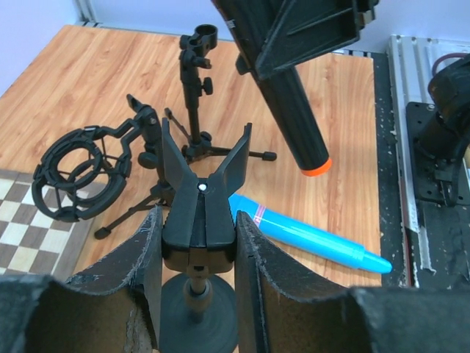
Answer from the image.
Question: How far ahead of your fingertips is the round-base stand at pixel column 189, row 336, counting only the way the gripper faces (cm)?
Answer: ~0.7 cm

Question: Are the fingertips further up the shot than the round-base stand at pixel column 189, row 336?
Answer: yes

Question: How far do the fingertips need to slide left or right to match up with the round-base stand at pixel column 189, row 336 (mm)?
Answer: 16 mm left

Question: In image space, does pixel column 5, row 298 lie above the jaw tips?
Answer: no

